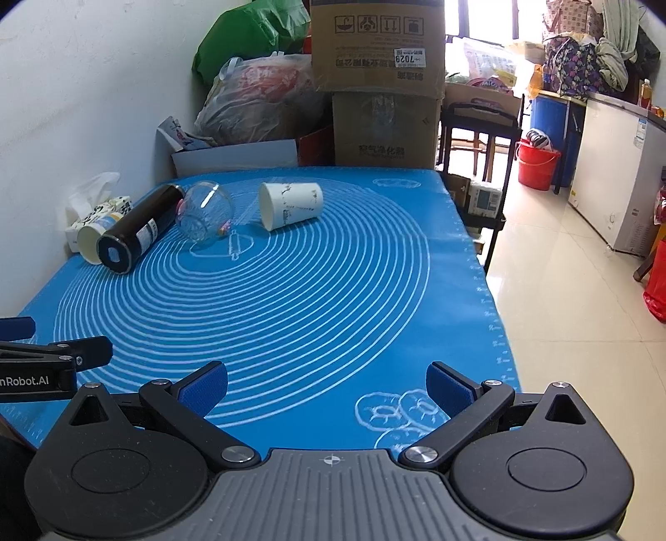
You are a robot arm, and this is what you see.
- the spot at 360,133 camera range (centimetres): 66
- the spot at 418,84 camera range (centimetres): 49
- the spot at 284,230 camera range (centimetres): 43
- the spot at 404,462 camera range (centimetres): 6
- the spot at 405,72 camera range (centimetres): 48
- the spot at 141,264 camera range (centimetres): 39
